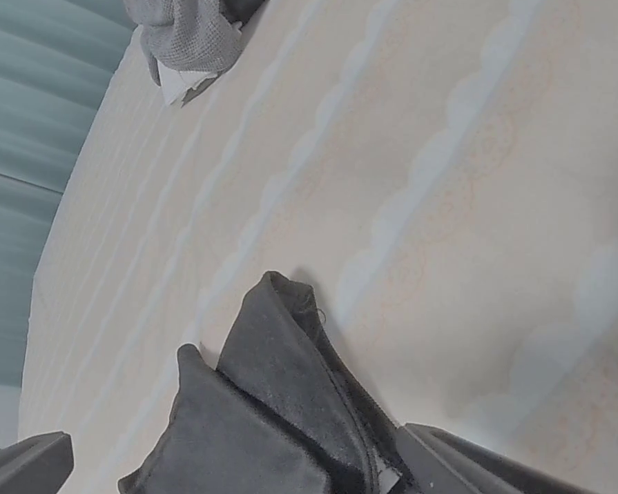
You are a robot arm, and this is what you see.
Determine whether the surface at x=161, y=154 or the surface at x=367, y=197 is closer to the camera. surface at x=367, y=197
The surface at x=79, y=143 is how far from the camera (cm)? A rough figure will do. 126
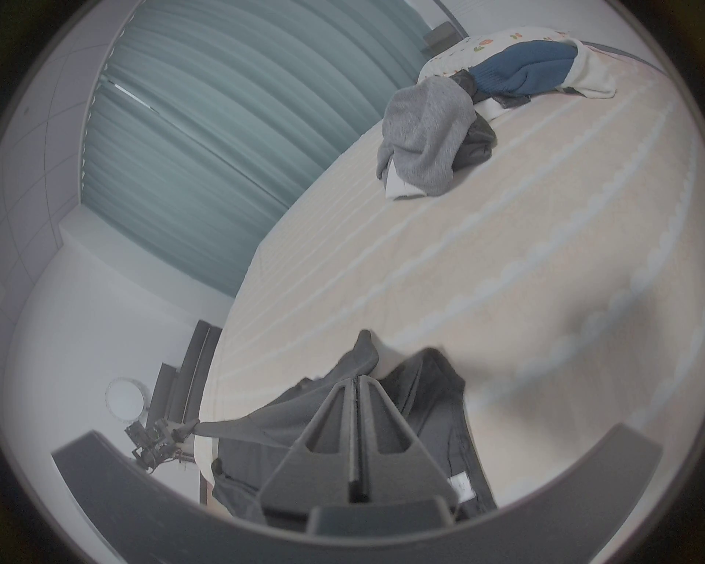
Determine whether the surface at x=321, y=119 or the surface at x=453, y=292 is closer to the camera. surface at x=453, y=292
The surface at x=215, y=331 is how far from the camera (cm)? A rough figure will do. 194
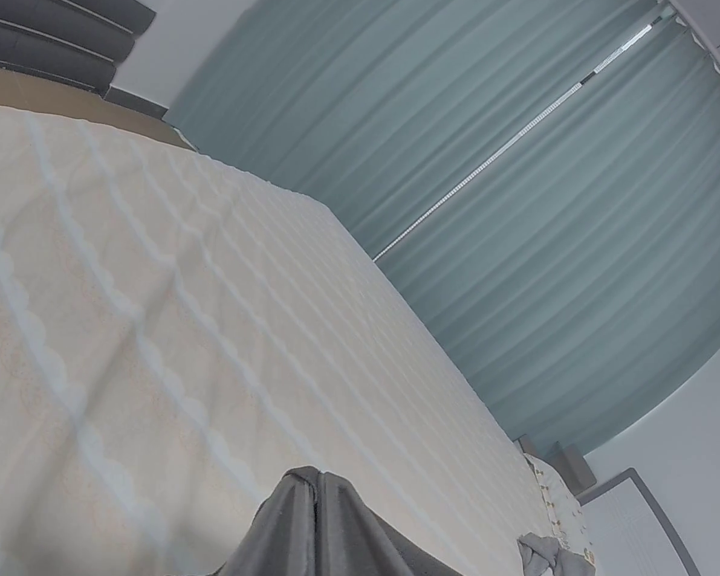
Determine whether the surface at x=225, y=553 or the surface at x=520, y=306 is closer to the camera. surface at x=225, y=553
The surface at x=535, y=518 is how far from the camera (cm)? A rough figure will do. 81
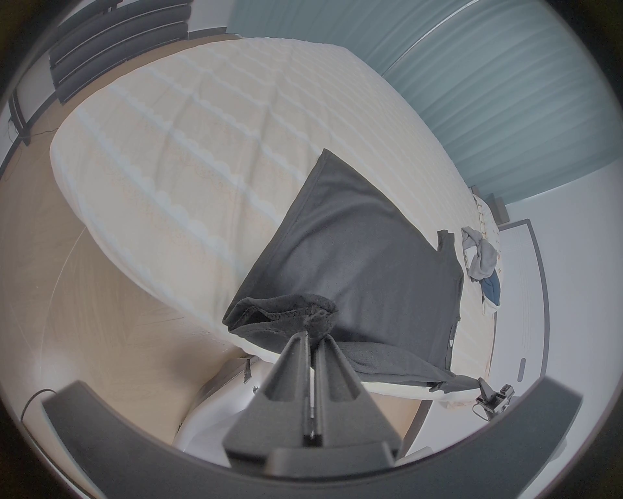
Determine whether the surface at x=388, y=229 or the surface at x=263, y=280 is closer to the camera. surface at x=263, y=280
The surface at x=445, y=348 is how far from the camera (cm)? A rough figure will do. 35
